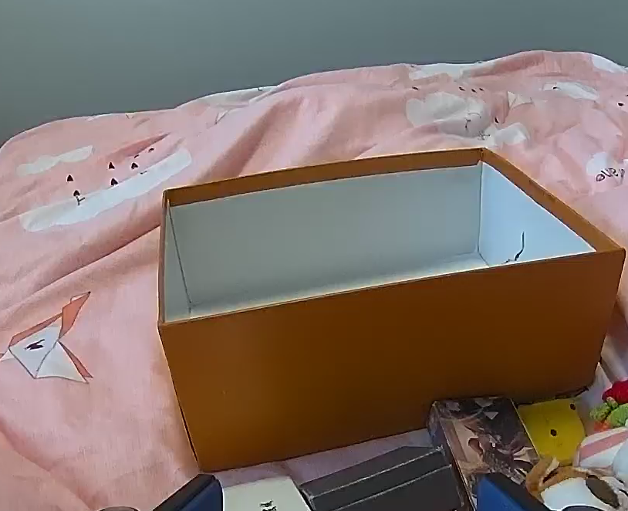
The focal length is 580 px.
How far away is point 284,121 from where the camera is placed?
0.715 meters

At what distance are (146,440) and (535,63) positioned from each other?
1352 mm

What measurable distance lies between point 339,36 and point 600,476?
2.044 metres

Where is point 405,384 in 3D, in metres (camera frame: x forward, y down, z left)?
(0.343, 0.079, -0.056)

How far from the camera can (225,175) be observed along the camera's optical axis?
0.662m

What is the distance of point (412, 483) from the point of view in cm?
26.0

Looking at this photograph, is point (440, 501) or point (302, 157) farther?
point (302, 157)

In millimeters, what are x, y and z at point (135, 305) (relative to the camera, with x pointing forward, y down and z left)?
(502, 41, 161)

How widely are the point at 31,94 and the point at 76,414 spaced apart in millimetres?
1897

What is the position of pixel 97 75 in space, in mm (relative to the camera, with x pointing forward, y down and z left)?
(1928, -676, 783)

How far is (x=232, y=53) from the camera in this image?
200.9 cm

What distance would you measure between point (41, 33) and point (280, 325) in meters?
1.986

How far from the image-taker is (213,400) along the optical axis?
31.7 centimetres

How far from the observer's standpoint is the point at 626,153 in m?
0.797

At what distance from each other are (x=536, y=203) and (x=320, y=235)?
0.192 metres

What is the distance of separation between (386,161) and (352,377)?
0.778ft

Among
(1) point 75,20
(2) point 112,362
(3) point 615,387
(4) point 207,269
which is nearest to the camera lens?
(3) point 615,387

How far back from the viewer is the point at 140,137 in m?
0.946

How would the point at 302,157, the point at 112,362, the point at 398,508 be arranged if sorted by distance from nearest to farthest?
the point at 398,508 → the point at 112,362 → the point at 302,157

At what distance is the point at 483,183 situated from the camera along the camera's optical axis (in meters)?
0.528

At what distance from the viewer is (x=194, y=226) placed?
19.34 inches

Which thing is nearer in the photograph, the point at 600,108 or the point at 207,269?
the point at 207,269

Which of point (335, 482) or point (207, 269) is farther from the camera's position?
point (207, 269)
